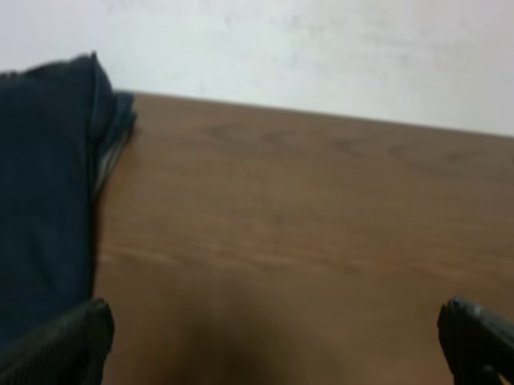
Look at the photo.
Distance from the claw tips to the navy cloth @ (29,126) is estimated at 38 centimetres.
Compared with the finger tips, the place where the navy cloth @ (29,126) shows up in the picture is higher.
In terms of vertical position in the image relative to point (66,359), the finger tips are further up.
